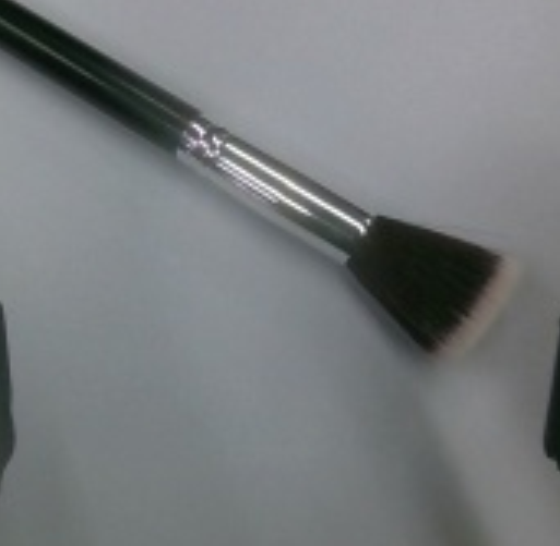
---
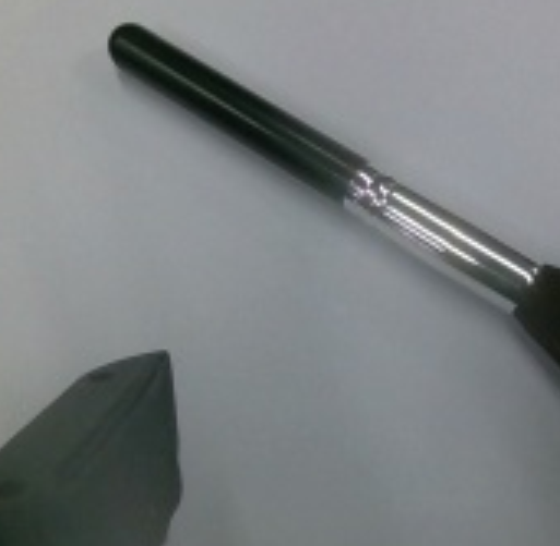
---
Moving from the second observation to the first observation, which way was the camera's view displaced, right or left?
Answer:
right
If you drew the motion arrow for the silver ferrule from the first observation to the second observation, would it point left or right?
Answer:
right
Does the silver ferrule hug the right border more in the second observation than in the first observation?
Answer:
yes
